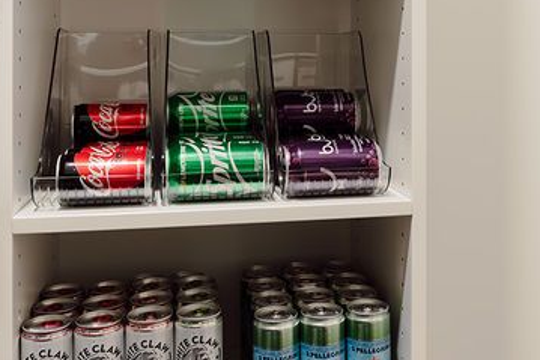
Along the viewing direction, how far away is the clear acrylic storage bin at column 98, row 121? Measure in cm.
=> 93.6
The spot at pixel column 127, row 119 is how far from the camera? Measure in cm.
=> 94.1
closer to camera: the spot at pixel column 461, row 127 or the spot at pixel column 301, row 333?
=> spot at pixel column 301, row 333
How far is the spot at pixel column 151, row 77 from where the picture was taken? Measure in cm.
=> 105.6
How far apart, point to point, are the spot at pixel column 461, row 127 and the clear acrylic storage bin at column 98, row 121? Measure in cm.
=> 50.3
